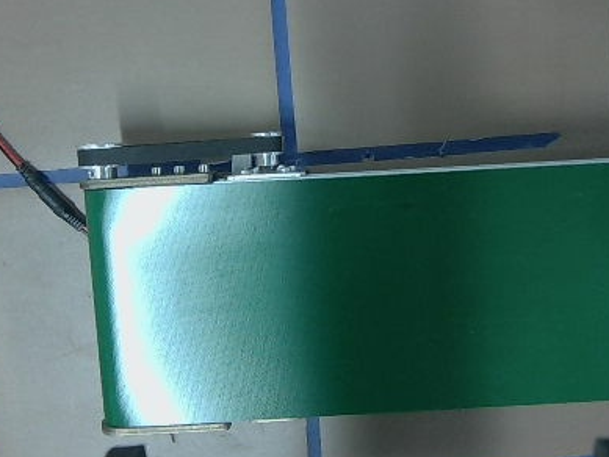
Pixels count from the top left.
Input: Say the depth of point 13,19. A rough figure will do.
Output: Point 13,19 has a depth from the camera of 489 millimetres.
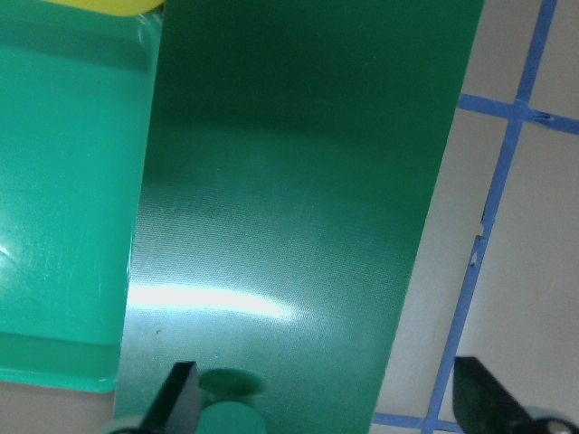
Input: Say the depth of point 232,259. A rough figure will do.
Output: Point 232,259 has a depth from the camera of 222 millimetres.
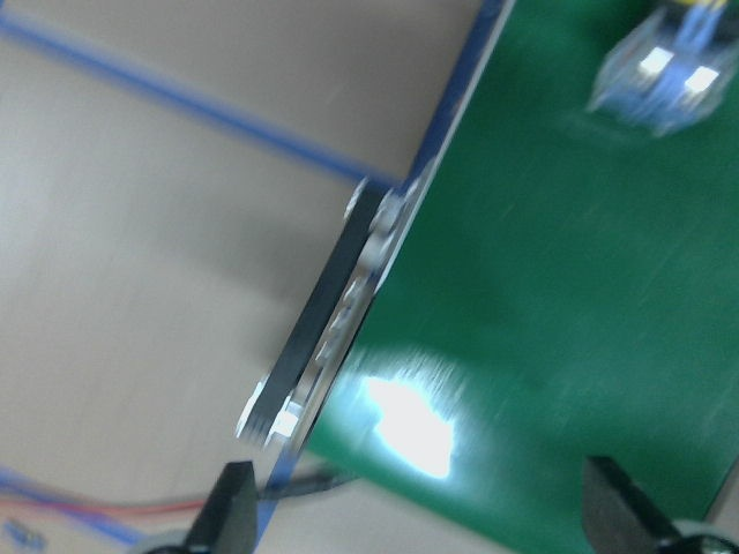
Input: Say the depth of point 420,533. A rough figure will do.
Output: Point 420,533 has a depth from the camera of 284 millimetres.
